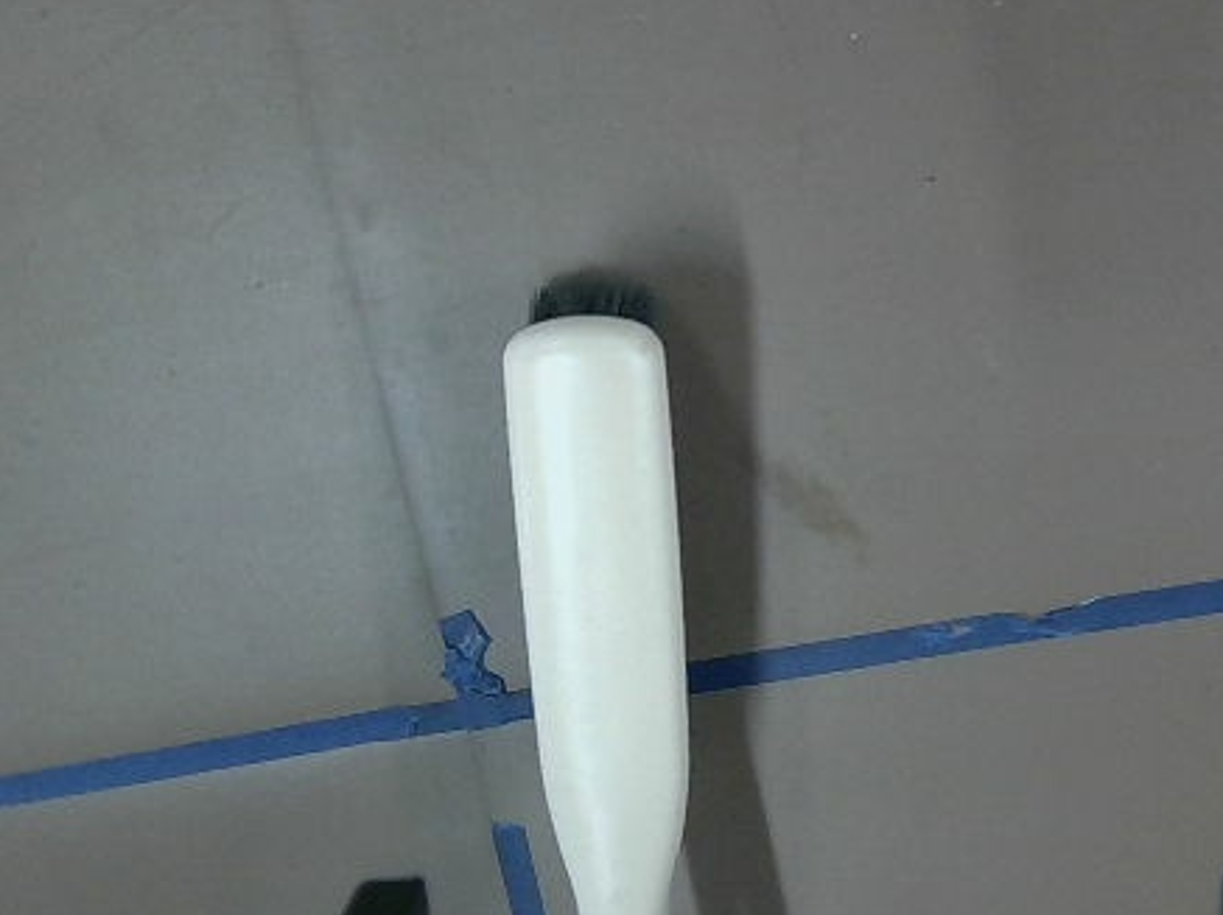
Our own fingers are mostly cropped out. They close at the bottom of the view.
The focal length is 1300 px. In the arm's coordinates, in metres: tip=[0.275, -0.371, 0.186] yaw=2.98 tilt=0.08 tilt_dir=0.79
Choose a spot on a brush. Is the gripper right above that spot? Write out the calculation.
Brush: at (586, 393)
Going straight down, the gripper lands at: (796, 516)
Offset right in the image ≈ -0.048 m
Offset up in the image ≈ 0.043 m
Image right, in the arm's axes = (cos(yaw), sin(yaw)) = (cos(2.98), sin(2.98)) = (-0.987, 0.161)
Image up, in the arm's axes = (-sin(yaw), cos(yaw)) = (-0.161, -0.987)
Move = offset right · image right + offset up · image up = -0.048 · (-0.987, 0.161) + 0.043 · (-0.161, -0.987) = (0.040, -0.050) m
Goal = tip + move = (0.275, -0.371) + (0.040, -0.050) = (0.315, -0.421) m
Length of the move = √(0.040² + (-0.050)²) = 0.064 m
Lined up (within 0.02 m)? 0.064 ≥ 0.02, so no
